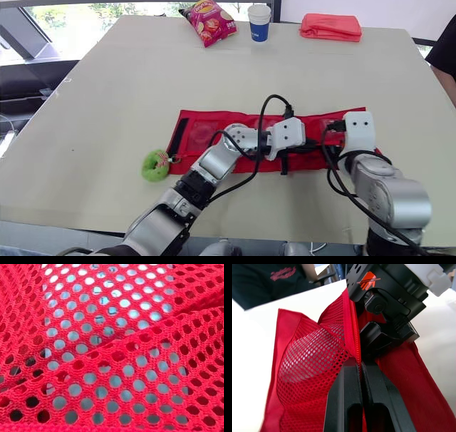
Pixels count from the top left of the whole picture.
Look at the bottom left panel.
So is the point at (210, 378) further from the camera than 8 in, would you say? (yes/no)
no

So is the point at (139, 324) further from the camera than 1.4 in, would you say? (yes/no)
yes

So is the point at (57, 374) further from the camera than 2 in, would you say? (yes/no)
yes

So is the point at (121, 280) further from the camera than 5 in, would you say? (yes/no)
no

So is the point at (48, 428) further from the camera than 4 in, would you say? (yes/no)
no

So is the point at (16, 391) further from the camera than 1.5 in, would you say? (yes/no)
yes

